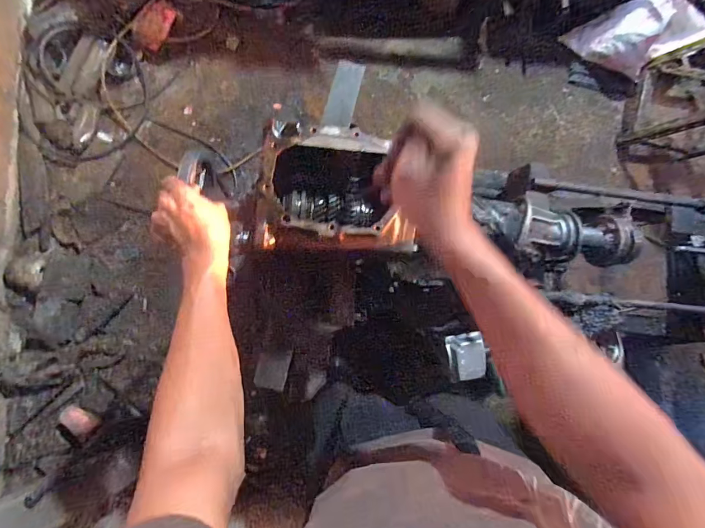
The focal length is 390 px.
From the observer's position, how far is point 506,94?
1565mm

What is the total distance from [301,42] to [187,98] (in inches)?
18.61

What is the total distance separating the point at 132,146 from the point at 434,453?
1.330m

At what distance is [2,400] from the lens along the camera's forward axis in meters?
1.116

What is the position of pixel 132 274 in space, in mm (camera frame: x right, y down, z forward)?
(-725, 34, 1259)

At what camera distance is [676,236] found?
82.9cm

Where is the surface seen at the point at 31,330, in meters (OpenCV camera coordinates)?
(-0.961, 0.198, 1.129)

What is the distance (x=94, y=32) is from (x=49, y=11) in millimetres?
141

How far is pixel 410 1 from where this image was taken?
4.728 feet

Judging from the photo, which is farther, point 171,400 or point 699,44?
point 699,44

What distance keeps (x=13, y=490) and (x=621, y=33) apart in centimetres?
253.5

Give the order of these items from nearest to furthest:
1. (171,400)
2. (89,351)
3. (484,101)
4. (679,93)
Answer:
(171,400), (89,351), (484,101), (679,93)

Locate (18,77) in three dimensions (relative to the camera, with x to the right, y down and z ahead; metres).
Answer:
(-1.020, -0.569, 1.145)

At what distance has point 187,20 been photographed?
1.340m

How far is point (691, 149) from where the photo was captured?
5.494ft

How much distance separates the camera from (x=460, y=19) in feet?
4.860

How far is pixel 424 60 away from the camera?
5.149 ft

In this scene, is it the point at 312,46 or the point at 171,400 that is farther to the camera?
the point at 312,46

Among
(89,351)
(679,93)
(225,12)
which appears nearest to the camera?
(89,351)

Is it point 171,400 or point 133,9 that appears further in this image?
point 133,9

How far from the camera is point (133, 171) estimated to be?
127.9 cm

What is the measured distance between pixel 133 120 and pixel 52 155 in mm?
271

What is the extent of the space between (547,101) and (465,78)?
0.365m
